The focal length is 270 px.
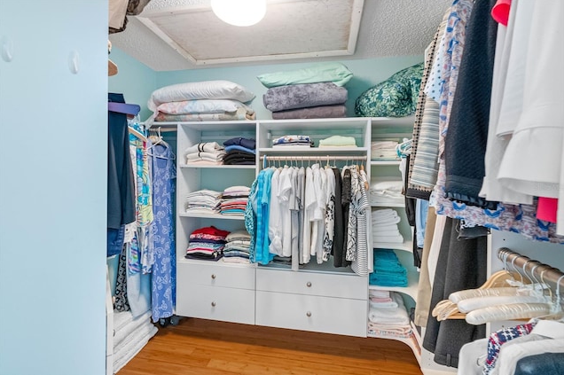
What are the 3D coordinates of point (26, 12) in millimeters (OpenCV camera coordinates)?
(-463, -316, 487)

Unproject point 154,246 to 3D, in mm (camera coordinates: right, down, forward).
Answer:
(-994, 457, 2106)

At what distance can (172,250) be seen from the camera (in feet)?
7.49

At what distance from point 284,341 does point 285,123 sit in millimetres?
1724

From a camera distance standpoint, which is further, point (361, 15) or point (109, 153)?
point (361, 15)

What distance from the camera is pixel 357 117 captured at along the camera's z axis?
82.4 inches

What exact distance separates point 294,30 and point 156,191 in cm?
155

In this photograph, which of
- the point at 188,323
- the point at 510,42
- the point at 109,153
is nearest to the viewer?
the point at 510,42

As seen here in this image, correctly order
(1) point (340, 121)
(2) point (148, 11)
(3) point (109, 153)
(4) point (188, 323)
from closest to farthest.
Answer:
(3) point (109, 153)
(2) point (148, 11)
(1) point (340, 121)
(4) point (188, 323)

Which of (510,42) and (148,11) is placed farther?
(148,11)

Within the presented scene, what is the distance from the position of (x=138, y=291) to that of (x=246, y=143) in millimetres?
1427

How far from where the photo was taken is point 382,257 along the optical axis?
80.6 inches

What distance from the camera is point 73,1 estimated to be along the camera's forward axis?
22.9 inches

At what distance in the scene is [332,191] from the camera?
1.86 m

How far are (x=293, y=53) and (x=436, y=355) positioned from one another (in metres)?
2.11

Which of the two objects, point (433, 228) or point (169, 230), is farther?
point (169, 230)

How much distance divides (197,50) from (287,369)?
2420 mm

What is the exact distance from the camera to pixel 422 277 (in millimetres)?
1192

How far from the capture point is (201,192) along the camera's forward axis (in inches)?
89.5

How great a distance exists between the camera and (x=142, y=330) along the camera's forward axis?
2078mm

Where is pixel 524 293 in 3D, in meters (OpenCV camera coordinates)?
(0.61, 0.27, 0.67)

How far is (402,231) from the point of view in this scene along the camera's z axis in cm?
221

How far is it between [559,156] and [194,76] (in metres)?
2.65
